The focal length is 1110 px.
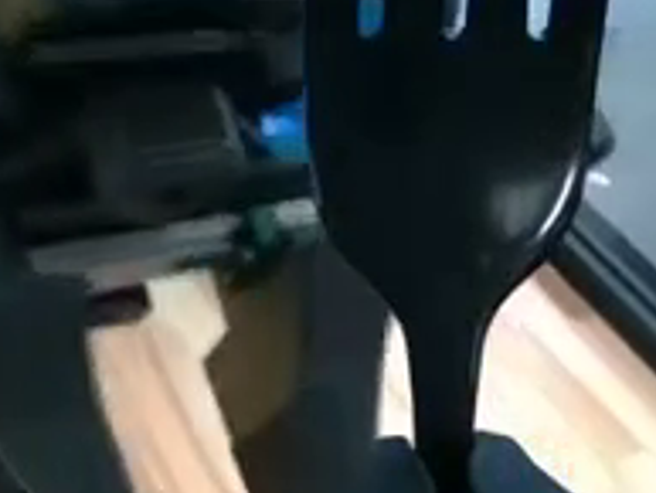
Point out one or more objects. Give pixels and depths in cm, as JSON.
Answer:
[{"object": "black fork", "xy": [440, 49], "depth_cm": 9.9}]

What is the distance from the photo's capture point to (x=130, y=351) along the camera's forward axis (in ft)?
1.596

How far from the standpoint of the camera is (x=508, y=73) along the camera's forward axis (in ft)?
0.326

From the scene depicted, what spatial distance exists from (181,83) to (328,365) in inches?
2.01

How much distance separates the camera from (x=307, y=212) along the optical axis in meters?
0.196

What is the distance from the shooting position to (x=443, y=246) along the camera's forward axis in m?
0.100

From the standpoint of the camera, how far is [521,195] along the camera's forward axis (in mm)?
100

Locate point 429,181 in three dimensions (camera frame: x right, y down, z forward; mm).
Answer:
(9, -6, 100)

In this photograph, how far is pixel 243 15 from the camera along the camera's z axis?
0.162m

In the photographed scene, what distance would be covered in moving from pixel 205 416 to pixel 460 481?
381mm

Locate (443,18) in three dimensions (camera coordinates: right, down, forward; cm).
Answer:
(1.0, -2.0, 9.9)

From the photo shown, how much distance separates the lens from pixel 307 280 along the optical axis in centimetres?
17.9

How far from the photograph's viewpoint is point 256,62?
0.591 feet

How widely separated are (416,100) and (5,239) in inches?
3.43

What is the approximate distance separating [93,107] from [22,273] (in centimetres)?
2.9
